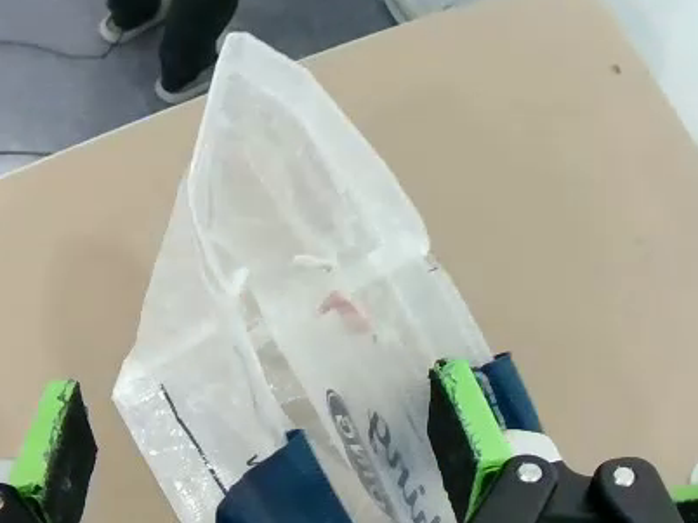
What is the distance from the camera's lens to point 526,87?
641mm

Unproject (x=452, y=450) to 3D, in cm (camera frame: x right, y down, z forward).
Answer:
(2.2, 3.9, 12.4)

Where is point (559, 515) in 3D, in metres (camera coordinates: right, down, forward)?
(0.036, 0.043, 0.097)

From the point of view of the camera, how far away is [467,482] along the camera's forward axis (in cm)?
11.3

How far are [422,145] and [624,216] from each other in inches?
9.96

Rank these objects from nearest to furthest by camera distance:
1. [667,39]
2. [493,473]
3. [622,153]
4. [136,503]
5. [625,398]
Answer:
[493,473] → [136,503] → [625,398] → [622,153] → [667,39]

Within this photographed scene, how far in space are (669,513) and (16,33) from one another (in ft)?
5.61

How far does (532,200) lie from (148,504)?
0.43m

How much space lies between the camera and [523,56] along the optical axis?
657mm

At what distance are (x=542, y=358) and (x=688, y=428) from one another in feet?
0.70

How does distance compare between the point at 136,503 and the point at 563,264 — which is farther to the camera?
the point at 563,264

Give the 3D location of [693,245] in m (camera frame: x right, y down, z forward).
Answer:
(0.412, -0.015, 0.675)

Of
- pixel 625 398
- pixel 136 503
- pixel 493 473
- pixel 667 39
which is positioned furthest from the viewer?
pixel 667 39

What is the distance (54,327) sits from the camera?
39.1cm

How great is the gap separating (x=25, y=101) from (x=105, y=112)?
204mm

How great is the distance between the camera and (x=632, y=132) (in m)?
0.69

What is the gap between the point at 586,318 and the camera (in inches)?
22.38

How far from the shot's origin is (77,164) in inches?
17.04

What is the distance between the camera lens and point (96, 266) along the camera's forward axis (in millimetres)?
415

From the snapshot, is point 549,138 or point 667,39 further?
point 667,39

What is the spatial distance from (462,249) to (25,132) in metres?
1.21

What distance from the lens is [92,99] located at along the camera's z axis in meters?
1.42

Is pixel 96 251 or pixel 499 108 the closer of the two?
pixel 96 251
